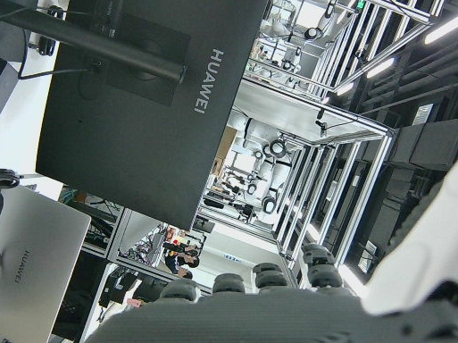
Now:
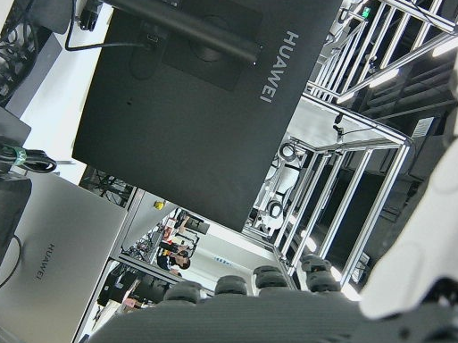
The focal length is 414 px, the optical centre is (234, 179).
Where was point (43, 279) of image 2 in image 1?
[21, 282]
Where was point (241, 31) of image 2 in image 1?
[172, 52]
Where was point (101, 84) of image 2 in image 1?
[54, 106]
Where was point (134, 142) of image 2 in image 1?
[88, 156]
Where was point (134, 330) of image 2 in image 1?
on the gripper
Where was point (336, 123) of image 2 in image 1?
[318, 119]
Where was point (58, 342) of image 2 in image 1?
[37, 339]
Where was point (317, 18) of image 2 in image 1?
[239, 35]
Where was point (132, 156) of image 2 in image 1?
[87, 168]
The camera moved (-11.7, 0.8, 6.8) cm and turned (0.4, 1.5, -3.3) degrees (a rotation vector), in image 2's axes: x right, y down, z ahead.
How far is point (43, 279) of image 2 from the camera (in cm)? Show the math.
In image 1: (21, 282)
Lens distortion: small
With the camera's turn undone = (21, 282) rotated by (-0.4, -1.5, 3.3) degrees = (1, 274)
Shift in x = 1 - 43 = -42 px
Pixels from centre = 1 - 234 = -233 px
Depth = (focal length × move right - pixels from centre × move ahead) / shift = (414 × (-11.7) - (-233) × 6.8) / (-42) = (-4843.8 - (-1584.4)) / (-42) = -3259.4 / (-42) = 77.6 cm
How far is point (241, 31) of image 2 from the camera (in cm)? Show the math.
In image 1: (172, 52)
Lens distortion: small
With the camera's turn undone = (172, 52) rotated by (-0.4, -1.5, 3.3) degrees = (168, 51)
Shift in x = 168 - 241 = -73 px
Pixels from centre = 168 - 234 = -66 px
Depth = (focal length × move right - pixels from centre × move ahead) / shift = (414 × (-11.7) - (-66) × 6.8) / (-73) = (-4843.8 - (-448.8)) / (-73) = -4395 / (-73) = 60.2 cm
